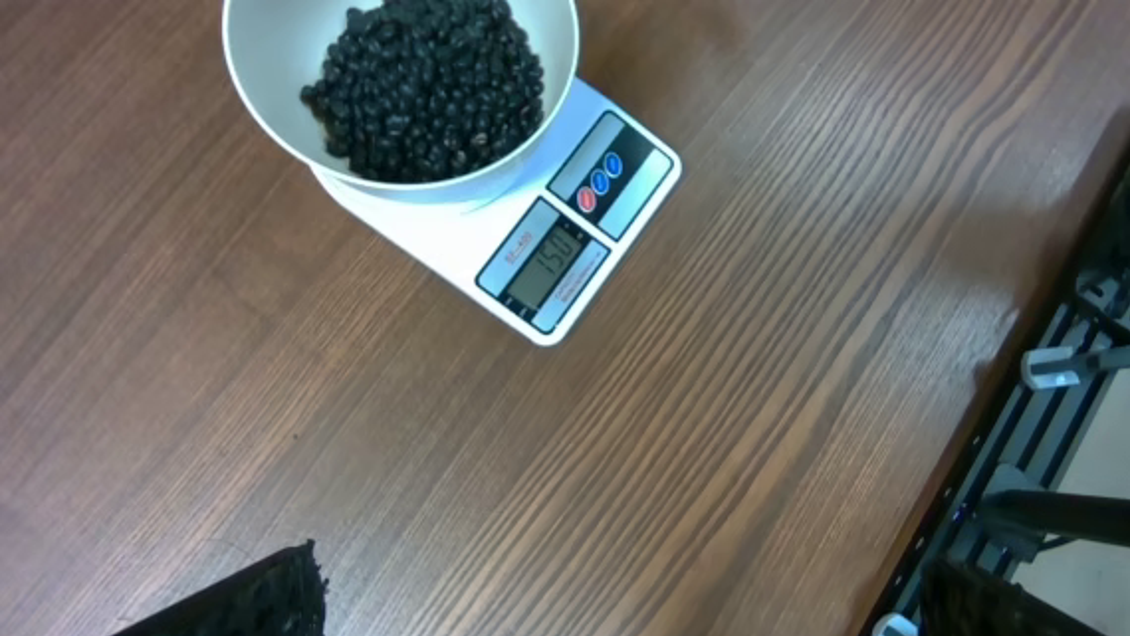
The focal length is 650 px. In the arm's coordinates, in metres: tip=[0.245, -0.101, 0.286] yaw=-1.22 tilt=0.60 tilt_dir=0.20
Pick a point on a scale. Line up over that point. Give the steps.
Scale: pixel (530, 250)
Going straight down, the gripper lands at: (580, 481)
Gap right in the picture ≈ -0.034 m
Gap up in the picture ≈ 0.138 m
Picture right, in the arm's axes = (cos(yaw), sin(yaw)) = (cos(-1.22), sin(-1.22)) = (0.344, -0.939)
Picture up, in the arm's axes = (-sin(yaw), cos(yaw)) = (0.939, 0.344)
Move = gap right * picture right + gap up * picture up = -0.034 * (0.344, -0.939) + 0.138 * (0.939, 0.344) = (0.118, 0.079) m
Target = tip + move = (0.245, -0.101) + (0.118, 0.079) = (0.363, -0.022) m
Distance to move = sqrt(0.118^2 + 0.079^2) = 0.142 m
Lined up before moving (within 0.02 m)? 0.142 >= 0.02, so no
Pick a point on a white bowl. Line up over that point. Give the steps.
White bowl: pixel (280, 30)
Going straight down, the gripper lands at: (580, 481)
Gap right in the picture ≈ -0.162 m
Gap up in the picture ≈ 0.233 m
Picture right, in the arm's axes = (cos(yaw), sin(yaw)) = (cos(-1.22), sin(-1.22)) = (0.344, -0.939)
Picture up, in the arm's axes = (-sin(yaw), cos(yaw)) = (0.939, 0.344)
Move = gap right * picture right + gap up * picture up = -0.162 * (0.344, -0.939) + 0.233 * (0.939, 0.344) = (0.163, 0.232) m
Target = tip + move = (0.245, -0.101) + (0.163, 0.232) = (0.408, 0.131) m
Distance to move = sqrt(0.163^2 + 0.232^2) = 0.284 m
Lined up before moving (within 0.02 m)? 0.284 >= 0.02, so no
